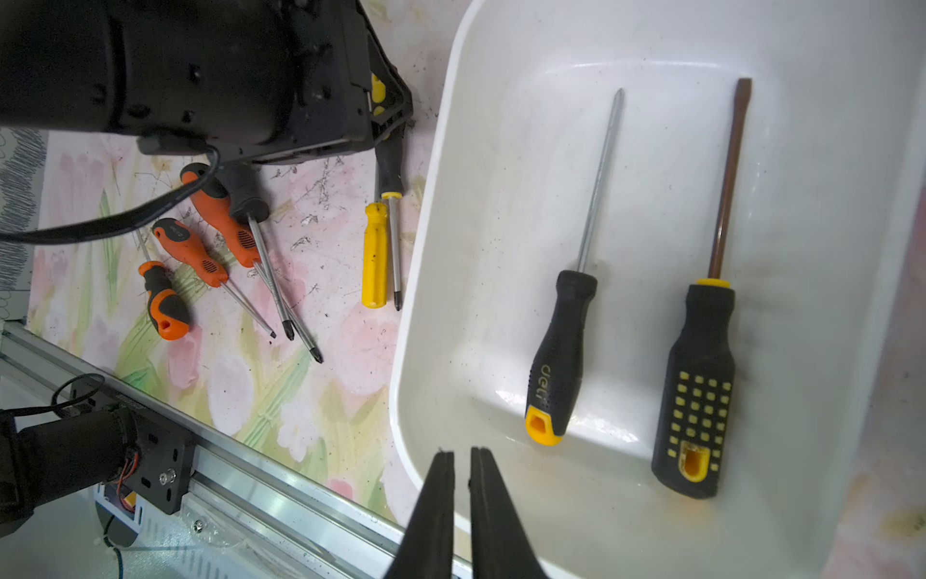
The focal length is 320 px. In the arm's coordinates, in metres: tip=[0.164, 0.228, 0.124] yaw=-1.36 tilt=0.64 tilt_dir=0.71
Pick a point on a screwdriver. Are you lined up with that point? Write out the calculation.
Screwdriver: pixel (699, 370)
Spot straight below the gripper: (522, 387)
Error right in the image ≈ 0.086 m
Error up in the image ≈ 0.018 m
Image right, in the arm's axes = (cos(yaw), sin(yaw)) = (cos(-1.36), sin(-1.36)) = (0.209, -0.978)
Image up, in the arm's axes = (-sin(yaw), cos(yaw)) = (0.978, 0.209)
Move = error right × image right + error up × image up = 0.086 × (0.209, -0.978) + 0.018 × (0.978, 0.209) = (0.036, -0.080) m
Target = tip + move = (0.164, 0.228) + (0.036, -0.080) = (0.200, 0.148) m
Distance to move = √(0.036² + (-0.080)²) = 0.088 m
Lined up (within 0.02 m)? 0.088 ≥ 0.02, so no
